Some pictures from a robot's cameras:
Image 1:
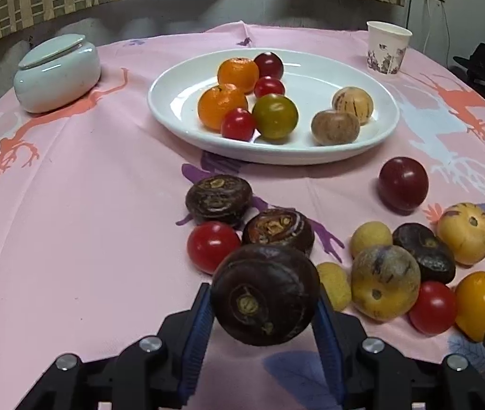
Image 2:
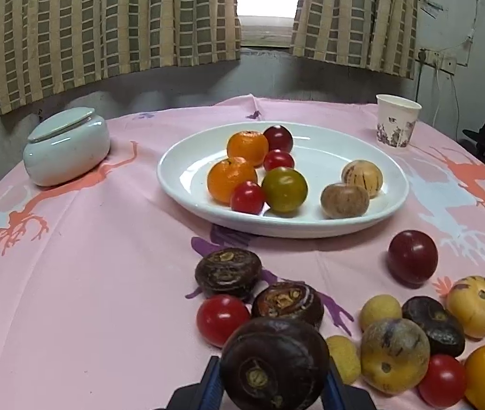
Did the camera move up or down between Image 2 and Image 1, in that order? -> down
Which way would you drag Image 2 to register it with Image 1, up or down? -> up
